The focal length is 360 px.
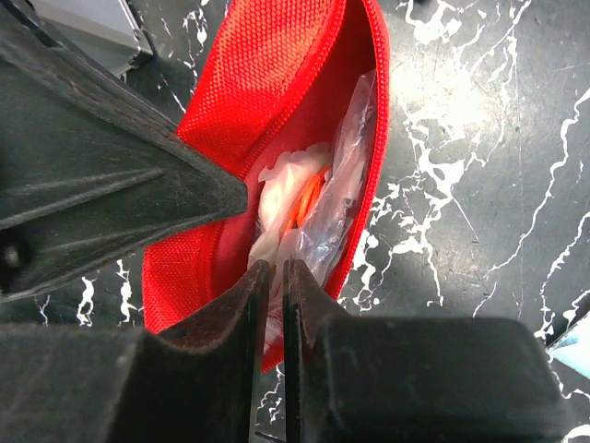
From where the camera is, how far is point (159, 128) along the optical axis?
0.108 m

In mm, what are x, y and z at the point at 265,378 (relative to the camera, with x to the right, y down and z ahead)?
(-23, 120, 283)

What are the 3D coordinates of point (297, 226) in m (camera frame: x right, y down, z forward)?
(0.001, 0.001, 0.159)

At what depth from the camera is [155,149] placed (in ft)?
0.351

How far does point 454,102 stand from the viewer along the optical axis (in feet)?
0.690

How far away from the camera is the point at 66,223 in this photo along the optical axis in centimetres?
10.7

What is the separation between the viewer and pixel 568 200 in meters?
0.214

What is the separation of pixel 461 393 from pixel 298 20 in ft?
0.394

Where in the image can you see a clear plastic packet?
[344, 175]

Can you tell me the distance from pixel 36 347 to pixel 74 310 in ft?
1.032

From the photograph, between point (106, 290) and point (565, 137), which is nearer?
point (565, 137)

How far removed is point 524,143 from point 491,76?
4.3 cm

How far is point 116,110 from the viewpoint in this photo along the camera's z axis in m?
0.093

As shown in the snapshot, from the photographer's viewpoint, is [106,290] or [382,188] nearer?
[382,188]

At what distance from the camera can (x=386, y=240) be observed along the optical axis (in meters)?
0.238

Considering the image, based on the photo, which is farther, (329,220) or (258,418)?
(258,418)

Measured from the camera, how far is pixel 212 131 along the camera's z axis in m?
0.131

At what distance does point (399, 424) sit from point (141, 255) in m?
0.273
